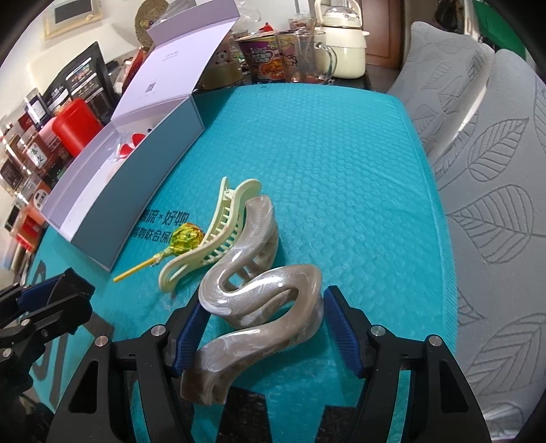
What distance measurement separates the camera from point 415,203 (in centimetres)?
14.1

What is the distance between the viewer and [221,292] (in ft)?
0.312

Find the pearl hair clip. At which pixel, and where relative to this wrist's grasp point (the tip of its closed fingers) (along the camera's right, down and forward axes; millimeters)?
[290,277], offset (9, -16, -37)

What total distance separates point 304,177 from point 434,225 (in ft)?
0.389

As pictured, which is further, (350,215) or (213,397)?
(350,215)

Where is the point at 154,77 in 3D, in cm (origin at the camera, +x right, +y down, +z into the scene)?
(-19.7, -26.8, 24.8)

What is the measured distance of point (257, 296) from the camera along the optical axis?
0.092m

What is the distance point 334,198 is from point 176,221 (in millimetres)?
139

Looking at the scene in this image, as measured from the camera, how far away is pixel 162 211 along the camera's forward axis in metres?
0.192

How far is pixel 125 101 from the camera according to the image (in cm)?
26.8

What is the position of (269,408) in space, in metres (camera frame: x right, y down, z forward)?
(0.001, 0.107, 0.095)

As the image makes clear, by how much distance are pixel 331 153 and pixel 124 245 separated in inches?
8.91

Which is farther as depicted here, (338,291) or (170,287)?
(170,287)

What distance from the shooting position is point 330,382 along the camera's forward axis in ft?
0.320

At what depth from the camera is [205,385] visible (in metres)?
0.076

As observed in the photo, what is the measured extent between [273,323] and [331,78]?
0.427 m

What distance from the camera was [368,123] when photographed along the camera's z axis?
0.196m

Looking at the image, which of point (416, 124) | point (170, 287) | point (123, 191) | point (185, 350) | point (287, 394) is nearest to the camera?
point (185, 350)
